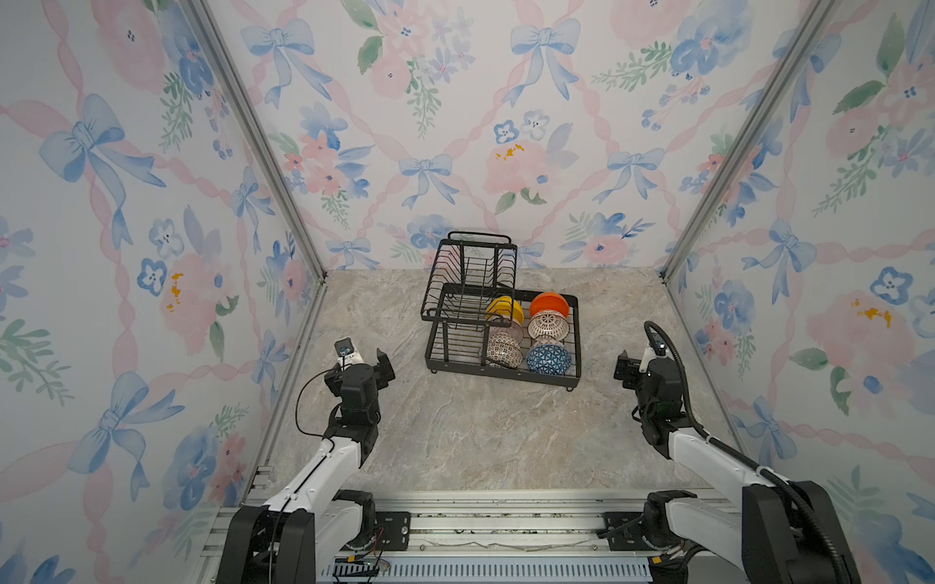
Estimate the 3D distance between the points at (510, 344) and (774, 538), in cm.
58.4
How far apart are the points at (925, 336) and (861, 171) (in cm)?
30.3
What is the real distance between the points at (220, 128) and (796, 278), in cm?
127.8
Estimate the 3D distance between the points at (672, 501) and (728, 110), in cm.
88.0
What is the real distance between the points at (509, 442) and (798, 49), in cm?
103.6
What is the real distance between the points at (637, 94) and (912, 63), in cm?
42.8
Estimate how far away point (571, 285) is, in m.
1.206
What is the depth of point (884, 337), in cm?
60.1
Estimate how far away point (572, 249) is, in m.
1.207
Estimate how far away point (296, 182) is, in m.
1.005
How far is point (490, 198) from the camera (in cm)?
105.2
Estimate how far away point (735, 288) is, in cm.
96.4
